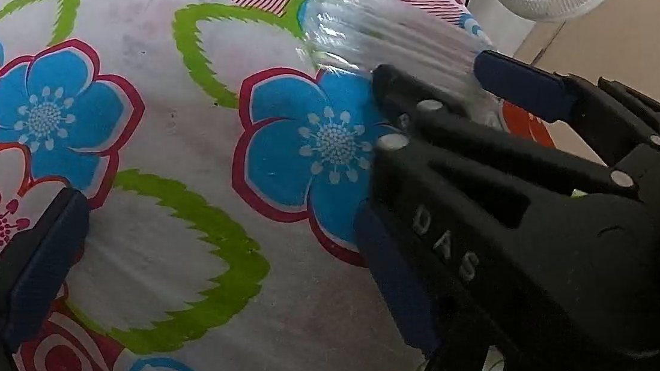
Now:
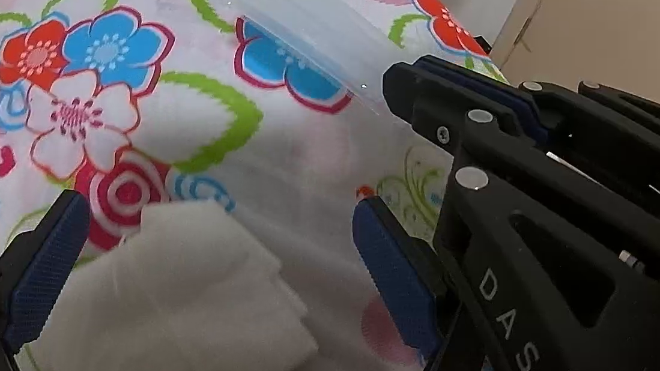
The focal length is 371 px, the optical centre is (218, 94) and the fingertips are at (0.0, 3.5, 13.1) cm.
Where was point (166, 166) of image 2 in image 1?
[114, 344]
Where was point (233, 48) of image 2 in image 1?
[233, 138]
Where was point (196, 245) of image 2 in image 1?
out of view
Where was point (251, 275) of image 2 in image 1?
out of view
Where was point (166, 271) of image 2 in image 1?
out of view
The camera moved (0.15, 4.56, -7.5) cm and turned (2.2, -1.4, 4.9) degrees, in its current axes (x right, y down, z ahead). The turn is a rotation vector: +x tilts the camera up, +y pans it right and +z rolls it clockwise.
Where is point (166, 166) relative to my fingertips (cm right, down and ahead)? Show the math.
In image 1: (114, 344)
Lens distortion: too large to triangulate
Depth by eye ≈ 16.3 cm
Right of the camera = (x - centre x) * depth / focal length = (166 - 218) * 16.3 / 371 = -2.3 cm
Down from the camera = (y - centre y) * depth / focal length = (166 - 94) * 16.3 / 371 = 3.2 cm
From the fingertips = (right, down, depth) - fingertips = (-2.3, 3.2, 16.3) - (0.0, 3.5, 13.1) = (-2.3, -0.3, 3.2) cm
Would closing now pinch that exact spot? no
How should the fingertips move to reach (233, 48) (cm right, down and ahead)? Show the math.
In image 1: (233, 138)
Lens distortion: small
Without the rotation = (233, 138) rotated by (-2.2, 1.4, -4.9) degrees = (247, 151)
Parallax in y = 151 - 48 = 103 px
Pixels from centre = 151 - 94 = 57 px
Depth = (focal length * move down - pixels from centre * move ahead) / parallax = (371 * 4.56 - 57 * (-7.5)) / 103 = (1691.76 - (-427.5)) / 103 = 2119.26 / 103 = 20.6 cm
Right of the camera = (x - centre x) * depth / focal length = (233 - 218) * 20.6 / 371 = 0.8 cm
Down from the camera = (y - centre y) * depth / focal length = (48 - 94) * 20.6 / 371 = -2.6 cm
From the fingertips = (right, down, depth) - fingertips = (0.8, -2.6, 20.6) - (0.0, 3.5, 13.1) = (0.8, -6.1, 7.5) cm
Would closing now pinch that exact spot? no
